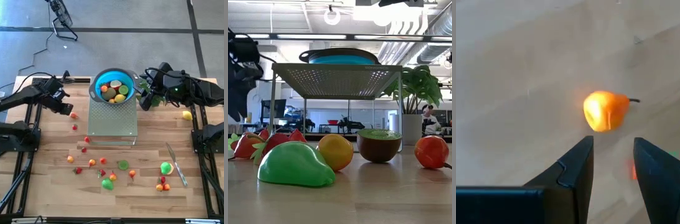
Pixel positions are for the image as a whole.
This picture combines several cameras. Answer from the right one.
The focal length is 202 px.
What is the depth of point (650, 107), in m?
0.187
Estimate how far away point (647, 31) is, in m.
0.174
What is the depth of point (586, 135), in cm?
16.8
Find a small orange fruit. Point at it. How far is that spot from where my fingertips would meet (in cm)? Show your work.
Where the fingertips would meet: at (614, 149), depth ≈ 11.0 cm
Small orange fruit: at (605, 111), depth ≈ 14.0 cm
Ahead = object depth − fingertip depth = 14.0 − 11.0 = 3.0 cm
Right of the fingertips ≈ -0.3 cm
Down from the fingertips ≈ -2.0 cm
Distance = √(ahead² + right² + down²) = √(3.0² + (-0.3)² + (-2.0)²) = 3.6 cm
